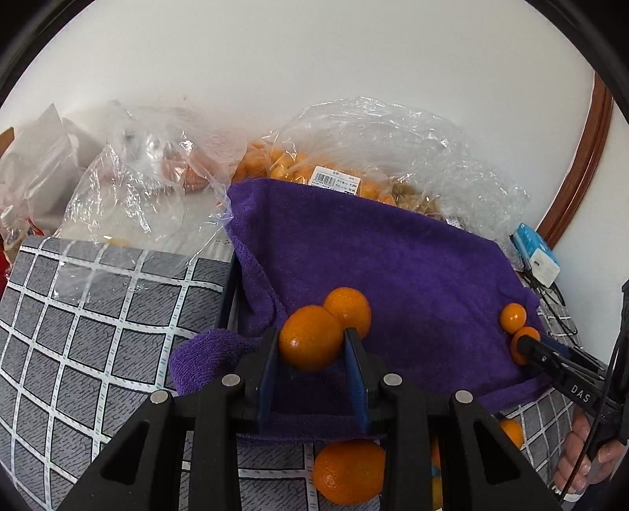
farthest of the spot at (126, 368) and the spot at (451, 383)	The spot at (451, 383).
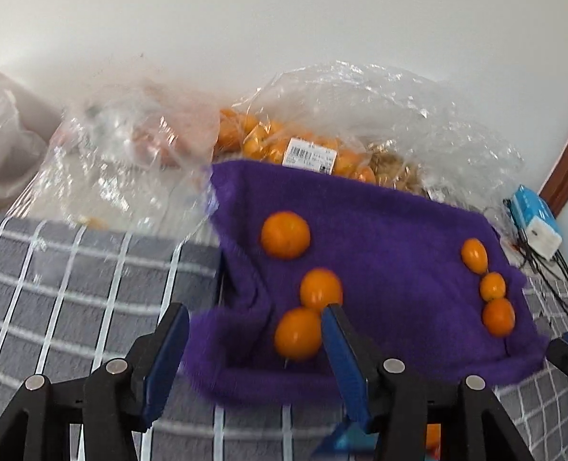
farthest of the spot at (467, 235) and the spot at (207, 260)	The spot at (467, 235).
